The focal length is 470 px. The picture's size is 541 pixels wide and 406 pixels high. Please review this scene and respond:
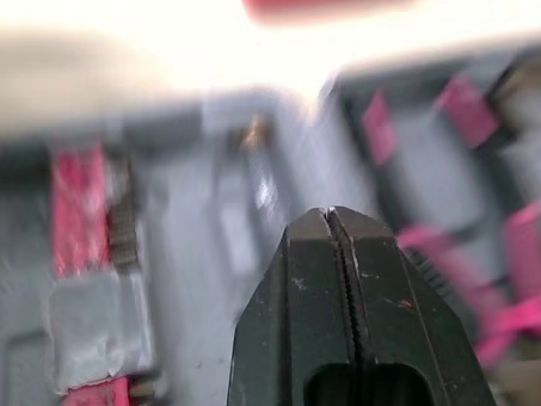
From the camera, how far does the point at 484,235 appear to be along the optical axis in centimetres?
15.4

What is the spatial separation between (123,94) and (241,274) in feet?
0.321

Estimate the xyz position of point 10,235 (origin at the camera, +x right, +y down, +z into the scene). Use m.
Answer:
(-0.087, 0.011, 0.159)

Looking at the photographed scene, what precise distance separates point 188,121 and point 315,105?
0.184ft

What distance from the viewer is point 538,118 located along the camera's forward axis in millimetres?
179

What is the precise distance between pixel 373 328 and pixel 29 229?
136mm

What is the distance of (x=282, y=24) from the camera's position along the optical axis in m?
0.218

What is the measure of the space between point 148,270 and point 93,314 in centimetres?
2.1

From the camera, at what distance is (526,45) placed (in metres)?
0.184

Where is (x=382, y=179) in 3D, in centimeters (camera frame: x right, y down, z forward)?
(3.9, -0.8, 16.2)

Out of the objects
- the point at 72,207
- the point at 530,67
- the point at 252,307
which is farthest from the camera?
the point at 530,67

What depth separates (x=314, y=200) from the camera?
15.1 cm

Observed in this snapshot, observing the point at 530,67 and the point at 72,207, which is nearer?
the point at 72,207

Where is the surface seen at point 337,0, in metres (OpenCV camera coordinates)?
(0.033, -0.099, 0.223)

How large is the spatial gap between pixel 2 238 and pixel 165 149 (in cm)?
6.1

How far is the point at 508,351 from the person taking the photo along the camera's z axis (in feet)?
0.426

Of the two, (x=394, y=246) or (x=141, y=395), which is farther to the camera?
(x=141, y=395)

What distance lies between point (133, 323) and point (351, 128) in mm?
100

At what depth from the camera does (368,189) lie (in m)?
0.162

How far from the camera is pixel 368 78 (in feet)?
0.576

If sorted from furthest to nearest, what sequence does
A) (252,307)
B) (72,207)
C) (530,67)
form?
(530,67)
(72,207)
(252,307)

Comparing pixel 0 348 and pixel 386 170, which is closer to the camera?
pixel 0 348

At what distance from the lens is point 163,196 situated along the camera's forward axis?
16.4 centimetres
